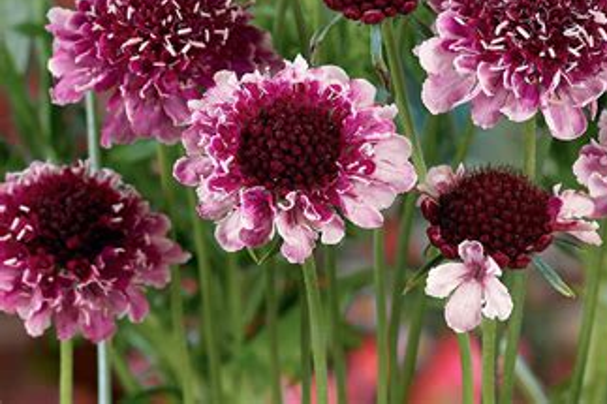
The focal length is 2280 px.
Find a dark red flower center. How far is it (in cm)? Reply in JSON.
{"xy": [493, 217], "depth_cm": 50.1}
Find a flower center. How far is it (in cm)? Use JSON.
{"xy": [292, 145], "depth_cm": 49.6}
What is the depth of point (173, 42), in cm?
55.0
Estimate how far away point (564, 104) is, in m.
0.507
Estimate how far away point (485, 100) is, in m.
0.508
